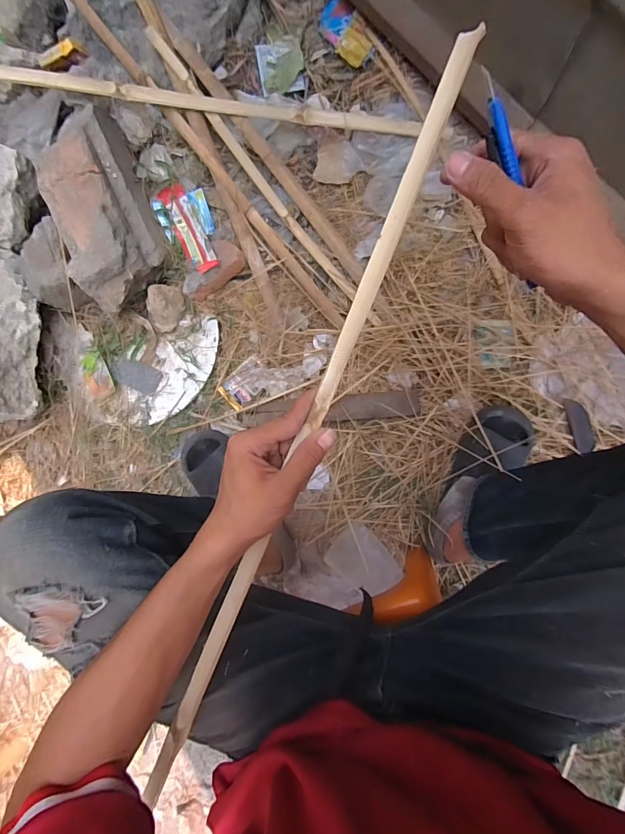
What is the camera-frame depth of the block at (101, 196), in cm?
74.1
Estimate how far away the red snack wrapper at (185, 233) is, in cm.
79.4
